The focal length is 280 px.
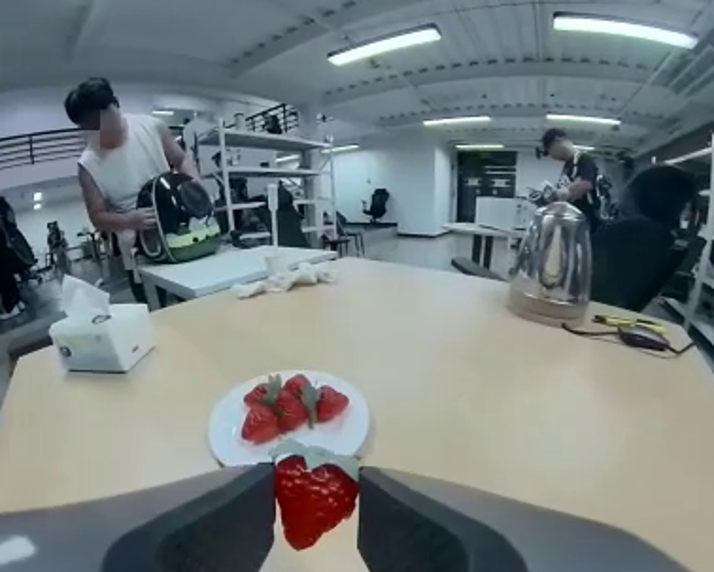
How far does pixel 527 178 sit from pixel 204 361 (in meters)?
6.340

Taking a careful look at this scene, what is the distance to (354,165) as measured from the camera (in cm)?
591.0

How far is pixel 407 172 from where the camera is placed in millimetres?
5611

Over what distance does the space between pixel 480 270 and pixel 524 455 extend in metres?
0.809

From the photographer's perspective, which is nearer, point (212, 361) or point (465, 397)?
point (465, 397)

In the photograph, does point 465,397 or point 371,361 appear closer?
point 465,397

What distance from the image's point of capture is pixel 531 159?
16.410 feet

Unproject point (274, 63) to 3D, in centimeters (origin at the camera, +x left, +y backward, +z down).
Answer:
(95.3, -316.6, -289.1)

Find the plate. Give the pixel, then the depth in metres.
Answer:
[229, 435], 0.215 metres

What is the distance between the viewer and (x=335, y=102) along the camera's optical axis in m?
4.438

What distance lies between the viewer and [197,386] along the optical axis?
11.78 inches

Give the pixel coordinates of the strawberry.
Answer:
[316, 510]

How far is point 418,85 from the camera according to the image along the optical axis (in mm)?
3783

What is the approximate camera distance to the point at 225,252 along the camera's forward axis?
50.52 inches

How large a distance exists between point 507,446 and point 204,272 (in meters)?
0.943

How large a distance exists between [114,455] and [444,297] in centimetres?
61.1

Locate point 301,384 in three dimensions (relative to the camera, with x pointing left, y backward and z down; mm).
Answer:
(54, -263, 95)

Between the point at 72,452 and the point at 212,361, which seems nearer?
the point at 72,452

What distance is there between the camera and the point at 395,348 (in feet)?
1.309
